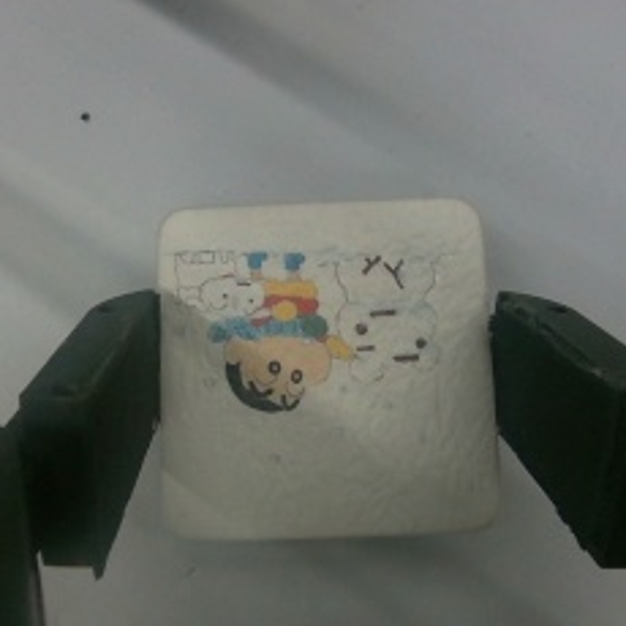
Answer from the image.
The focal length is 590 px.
check: width of the white square coaster < 30 millimeters? Nope
